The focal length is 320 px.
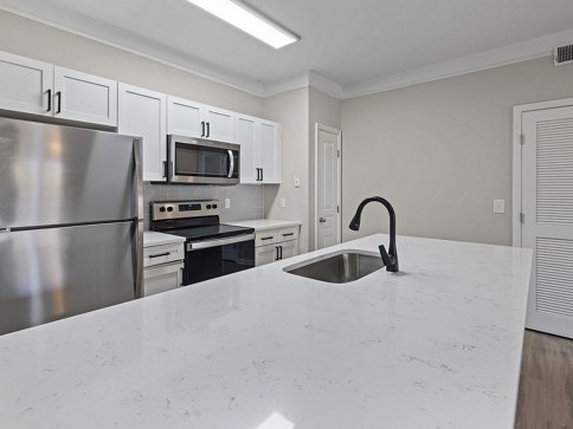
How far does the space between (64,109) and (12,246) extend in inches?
40.2

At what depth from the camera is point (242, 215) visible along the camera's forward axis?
391 cm

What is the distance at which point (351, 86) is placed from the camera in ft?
13.2

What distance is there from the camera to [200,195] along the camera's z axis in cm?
344

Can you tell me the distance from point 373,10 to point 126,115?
2061mm

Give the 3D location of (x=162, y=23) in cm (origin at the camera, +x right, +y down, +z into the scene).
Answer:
(-99, -154, 255)

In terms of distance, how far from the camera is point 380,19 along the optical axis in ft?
8.25

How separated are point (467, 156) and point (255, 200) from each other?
2.41 meters

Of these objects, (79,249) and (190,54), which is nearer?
(79,249)

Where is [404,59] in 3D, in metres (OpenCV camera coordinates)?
(1.21, -1.59, 3.27)

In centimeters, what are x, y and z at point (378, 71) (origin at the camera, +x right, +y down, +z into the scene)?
(103, -161, 359)

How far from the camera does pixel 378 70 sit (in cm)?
356

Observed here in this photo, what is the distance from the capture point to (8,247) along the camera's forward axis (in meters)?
1.66

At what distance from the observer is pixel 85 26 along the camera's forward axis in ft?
8.20

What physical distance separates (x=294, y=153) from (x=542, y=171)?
2.41 m

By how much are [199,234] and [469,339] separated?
7.40ft

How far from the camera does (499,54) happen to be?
3.00 metres

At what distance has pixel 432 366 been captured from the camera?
684mm

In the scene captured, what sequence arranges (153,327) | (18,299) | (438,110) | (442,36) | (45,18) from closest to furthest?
(153,327) → (18,299) → (45,18) → (442,36) → (438,110)

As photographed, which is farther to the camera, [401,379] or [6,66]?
[6,66]

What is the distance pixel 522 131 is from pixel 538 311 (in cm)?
164

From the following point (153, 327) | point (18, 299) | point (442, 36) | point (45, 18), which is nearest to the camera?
point (153, 327)
